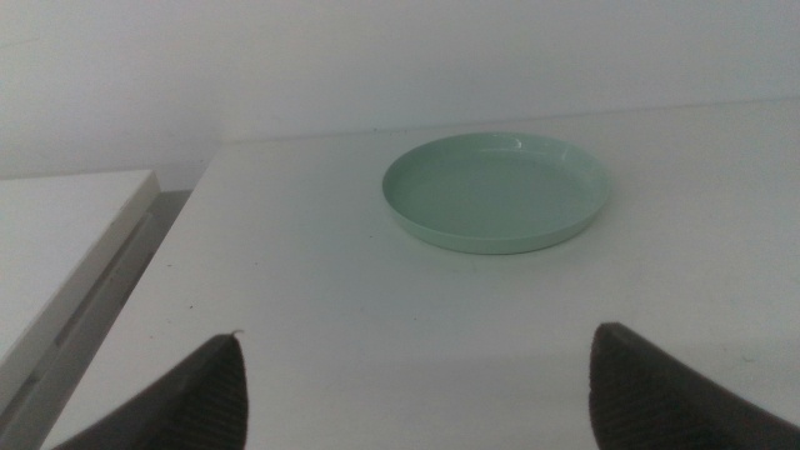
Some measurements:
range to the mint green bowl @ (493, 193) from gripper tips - 373mm
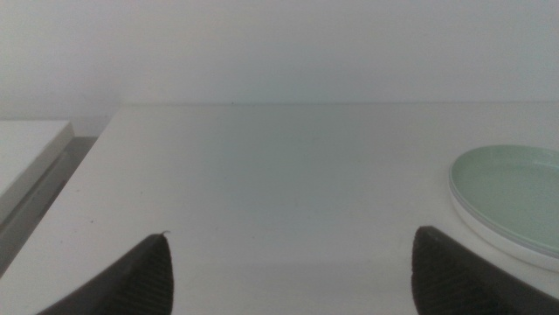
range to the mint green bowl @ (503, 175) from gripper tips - 406mm
